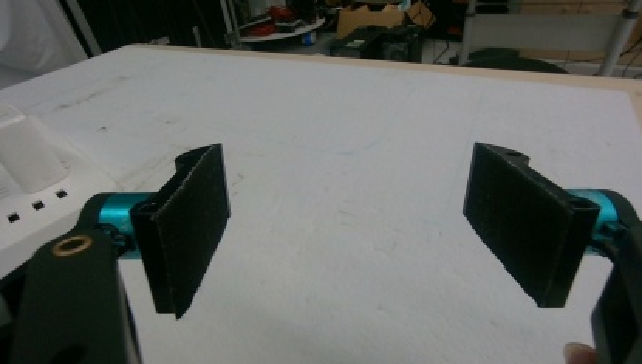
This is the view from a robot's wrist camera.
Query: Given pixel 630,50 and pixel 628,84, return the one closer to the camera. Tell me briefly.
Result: That's pixel 628,84.
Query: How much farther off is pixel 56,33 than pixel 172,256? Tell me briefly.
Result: 156.2 cm, approximately.
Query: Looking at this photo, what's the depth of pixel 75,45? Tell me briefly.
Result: It's about 169.2 cm away.
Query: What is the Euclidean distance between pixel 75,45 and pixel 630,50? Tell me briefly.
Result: 278.2 cm or so.
